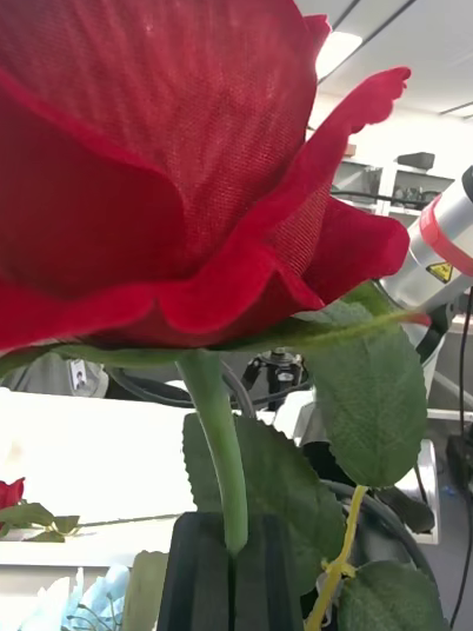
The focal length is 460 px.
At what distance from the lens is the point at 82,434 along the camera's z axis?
803mm

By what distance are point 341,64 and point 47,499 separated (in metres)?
4.66

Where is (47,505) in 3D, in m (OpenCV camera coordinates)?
(-0.276, 0.278, 0.681)

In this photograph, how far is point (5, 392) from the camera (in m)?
0.76

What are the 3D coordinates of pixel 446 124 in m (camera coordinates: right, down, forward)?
(2.256, -2.058, 4.844)

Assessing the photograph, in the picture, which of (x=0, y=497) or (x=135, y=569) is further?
(x=0, y=497)

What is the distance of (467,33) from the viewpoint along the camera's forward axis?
329.3cm

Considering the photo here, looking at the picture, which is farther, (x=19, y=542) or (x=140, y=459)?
(x=140, y=459)

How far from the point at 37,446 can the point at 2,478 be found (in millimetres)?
81

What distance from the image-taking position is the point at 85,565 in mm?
568

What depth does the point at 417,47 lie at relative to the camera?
3669 millimetres

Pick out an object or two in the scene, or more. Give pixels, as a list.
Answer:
- bloom [132, 118]

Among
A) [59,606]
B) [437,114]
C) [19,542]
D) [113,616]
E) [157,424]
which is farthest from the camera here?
[437,114]

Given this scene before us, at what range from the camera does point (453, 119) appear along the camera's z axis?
15.874 ft

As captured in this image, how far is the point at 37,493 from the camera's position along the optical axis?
0.70 metres

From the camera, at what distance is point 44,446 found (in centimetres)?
79.9

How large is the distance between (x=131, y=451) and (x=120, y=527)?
0.18 metres

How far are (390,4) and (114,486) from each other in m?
3.65
